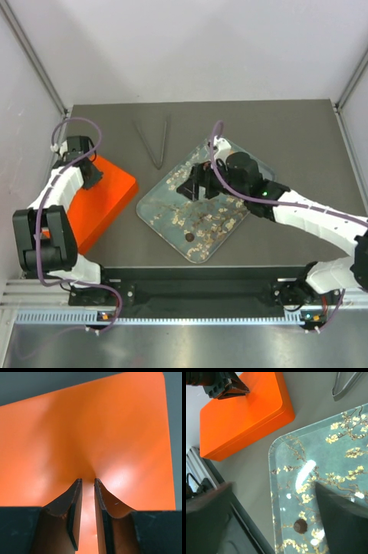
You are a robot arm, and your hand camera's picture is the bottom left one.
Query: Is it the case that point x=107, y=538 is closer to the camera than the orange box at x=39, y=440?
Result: yes
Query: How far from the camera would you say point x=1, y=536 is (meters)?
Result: around 0.030m
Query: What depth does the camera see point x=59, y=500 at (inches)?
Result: around 3.6in
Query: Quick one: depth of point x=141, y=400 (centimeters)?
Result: around 13.7cm
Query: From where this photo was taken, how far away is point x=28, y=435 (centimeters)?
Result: around 13.4cm
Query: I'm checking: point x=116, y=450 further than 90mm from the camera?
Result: yes
